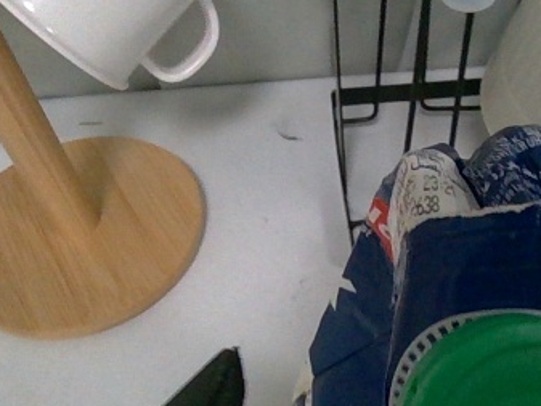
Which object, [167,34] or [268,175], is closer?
[167,34]

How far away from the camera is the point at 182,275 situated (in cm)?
33.0

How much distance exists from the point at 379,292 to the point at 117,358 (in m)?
0.20

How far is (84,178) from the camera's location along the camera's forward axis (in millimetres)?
364

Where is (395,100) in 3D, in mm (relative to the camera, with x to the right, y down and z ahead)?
(79, -64, 396)

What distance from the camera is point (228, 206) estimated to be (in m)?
0.36

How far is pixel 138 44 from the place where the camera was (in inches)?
10.44

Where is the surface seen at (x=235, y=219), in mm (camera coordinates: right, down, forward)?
(-18, 9, 356)

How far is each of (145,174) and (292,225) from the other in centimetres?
8.6

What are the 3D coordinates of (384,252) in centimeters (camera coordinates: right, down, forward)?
(2.7, 1.2, 14.7)

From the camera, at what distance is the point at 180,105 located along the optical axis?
418 mm

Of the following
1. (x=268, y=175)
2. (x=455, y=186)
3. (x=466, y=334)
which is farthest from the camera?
(x=268, y=175)

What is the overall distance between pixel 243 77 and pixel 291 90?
3.2cm

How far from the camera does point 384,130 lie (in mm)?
383

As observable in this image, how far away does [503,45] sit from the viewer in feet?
0.80

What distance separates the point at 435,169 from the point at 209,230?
26.4 cm

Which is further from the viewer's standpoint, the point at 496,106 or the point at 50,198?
the point at 50,198

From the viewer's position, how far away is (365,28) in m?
0.37

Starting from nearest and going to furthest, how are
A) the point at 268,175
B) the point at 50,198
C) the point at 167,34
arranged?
the point at 167,34 < the point at 50,198 < the point at 268,175

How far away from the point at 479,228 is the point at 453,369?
21mm

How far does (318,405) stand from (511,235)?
4.08 inches

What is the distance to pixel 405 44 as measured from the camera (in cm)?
37.2
